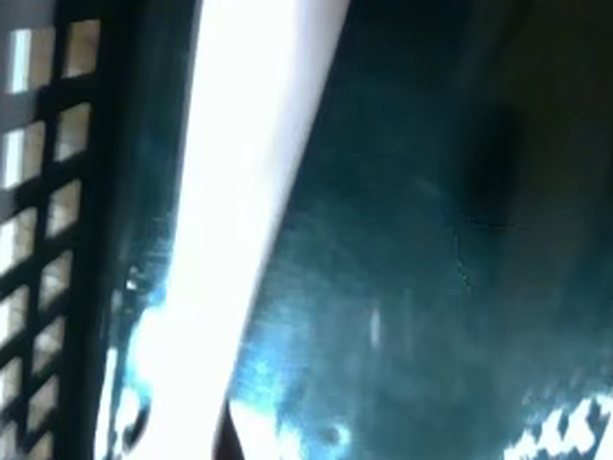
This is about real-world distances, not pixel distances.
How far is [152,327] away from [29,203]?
0.042m

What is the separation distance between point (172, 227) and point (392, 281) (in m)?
0.040

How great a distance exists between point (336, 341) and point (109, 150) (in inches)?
2.10

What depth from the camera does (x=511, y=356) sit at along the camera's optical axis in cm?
13.2

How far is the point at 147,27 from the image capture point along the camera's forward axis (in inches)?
4.42

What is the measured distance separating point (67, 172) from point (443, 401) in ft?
0.261

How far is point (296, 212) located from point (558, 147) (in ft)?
0.142

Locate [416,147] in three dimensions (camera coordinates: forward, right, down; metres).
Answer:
(0.121, 0.018, -0.013)

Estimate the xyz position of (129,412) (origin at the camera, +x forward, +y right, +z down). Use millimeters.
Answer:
(136, -34, 35)

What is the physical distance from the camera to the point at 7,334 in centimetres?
9.8

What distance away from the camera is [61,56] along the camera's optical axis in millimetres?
93

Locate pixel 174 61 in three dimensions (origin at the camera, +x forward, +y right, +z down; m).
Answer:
(0.114, -0.021, -0.027)

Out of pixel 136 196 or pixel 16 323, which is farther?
pixel 136 196

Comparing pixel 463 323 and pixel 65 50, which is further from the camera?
pixel 463 323

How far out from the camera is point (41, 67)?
88mm

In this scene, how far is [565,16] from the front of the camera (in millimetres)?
114

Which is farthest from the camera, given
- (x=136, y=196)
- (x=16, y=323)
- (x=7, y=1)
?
(x=136, y=196)

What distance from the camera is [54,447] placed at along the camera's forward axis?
127 millimetres

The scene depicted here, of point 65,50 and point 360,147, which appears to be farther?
point 360,147

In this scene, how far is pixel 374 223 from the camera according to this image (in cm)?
12.6

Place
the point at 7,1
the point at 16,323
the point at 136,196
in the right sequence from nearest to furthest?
the point at 7,1
the point at 16,323
the point at 136,196

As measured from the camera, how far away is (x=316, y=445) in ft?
0.465

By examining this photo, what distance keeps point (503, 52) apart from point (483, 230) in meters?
0.029
